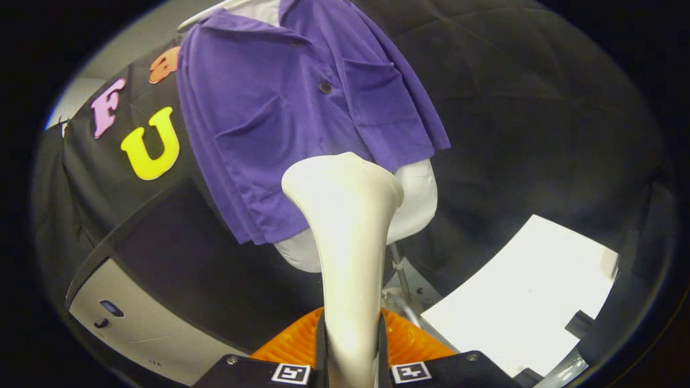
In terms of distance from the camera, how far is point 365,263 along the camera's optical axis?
119mm

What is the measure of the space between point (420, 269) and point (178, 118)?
1535 millimetres

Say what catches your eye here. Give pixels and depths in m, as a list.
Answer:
- purple shirt [289,120]: 0.303 m
- white garment [417,201]: 0.339 m
- garment steamer [347,248]: 0.122 m

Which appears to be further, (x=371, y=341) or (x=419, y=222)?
(x=419, y=222)

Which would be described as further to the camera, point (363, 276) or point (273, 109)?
point (273, 109)

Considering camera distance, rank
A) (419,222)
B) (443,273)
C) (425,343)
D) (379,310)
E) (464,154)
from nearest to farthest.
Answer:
(425,343) < (379,310) < (419,222) < (464,154) < (443,273)

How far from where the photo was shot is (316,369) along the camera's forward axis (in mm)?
61

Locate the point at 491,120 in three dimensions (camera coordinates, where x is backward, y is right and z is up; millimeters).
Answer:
(-538, 443, 273)

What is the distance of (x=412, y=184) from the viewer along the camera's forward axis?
0.329 m

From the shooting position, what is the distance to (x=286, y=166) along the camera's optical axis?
0.319 m

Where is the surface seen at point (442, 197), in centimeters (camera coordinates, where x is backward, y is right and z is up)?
(-91.0, 43.0, -1.1)

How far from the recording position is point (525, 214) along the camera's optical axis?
539mm

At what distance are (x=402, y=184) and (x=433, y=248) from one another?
922mm

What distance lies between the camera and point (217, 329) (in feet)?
1.311

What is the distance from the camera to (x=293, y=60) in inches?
10.66

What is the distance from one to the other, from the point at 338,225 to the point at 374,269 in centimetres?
3.7

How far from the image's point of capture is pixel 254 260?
19.49 inches

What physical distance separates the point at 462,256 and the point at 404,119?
89.2 cm
